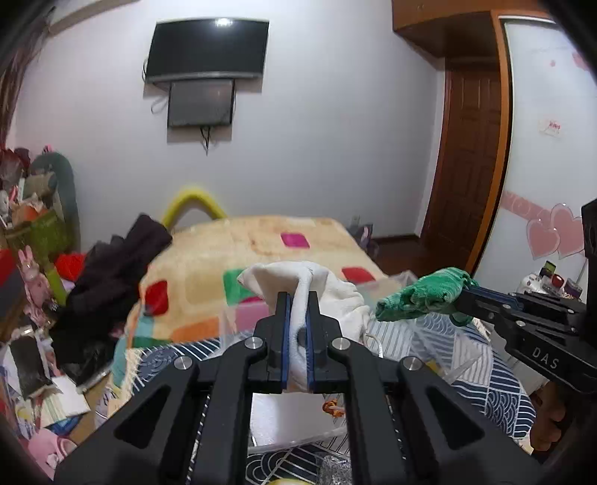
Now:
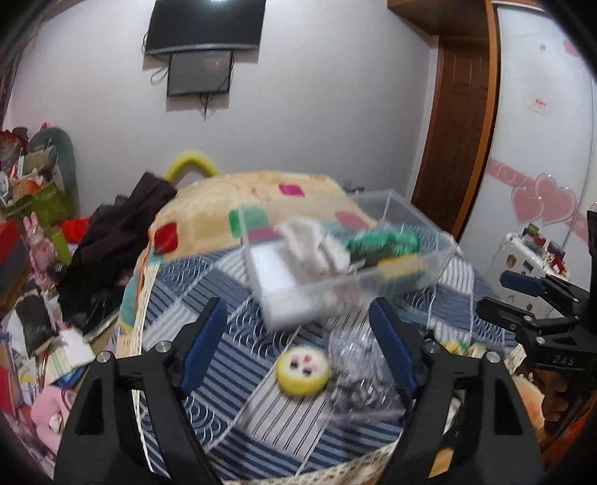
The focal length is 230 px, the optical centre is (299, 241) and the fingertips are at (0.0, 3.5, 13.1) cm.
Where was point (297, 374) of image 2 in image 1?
out of view
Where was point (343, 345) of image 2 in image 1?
[334, 474]
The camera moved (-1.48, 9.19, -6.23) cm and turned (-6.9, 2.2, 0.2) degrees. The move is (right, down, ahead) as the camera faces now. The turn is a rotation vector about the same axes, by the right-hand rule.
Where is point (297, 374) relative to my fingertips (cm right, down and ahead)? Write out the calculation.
In image 1: out of view, so can't triangulate
Depth by eye: about 17.2 cm
Right of the camera: about -0.2 cm
Down from the camera: about 11.4 cm
From the fingertips = (right, down, depth) - fingertips = (-0.2, 11.4, 17.2) - (0.0, 3.5, 13.1) = (-0.2, 7.9, 4.1) cm
If I closed now, would that point be between the fingertips? no
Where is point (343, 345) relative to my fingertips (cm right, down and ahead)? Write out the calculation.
In image 1: (334, 474)
Lens distortion: too large to triangulate
Depth by eye: about 21.5 cm
Right of the camera: about 4.6 cm
Down from the camera: about 10.7 cm
From the fingertips = (right, down, depth) - fingertips = (4.6, 10.7, 21.5) - (0.0, 3.5, 13.1) = (4.6, 7.2, 8.4) cm
If I closed now, would that point be between the fingertips? no
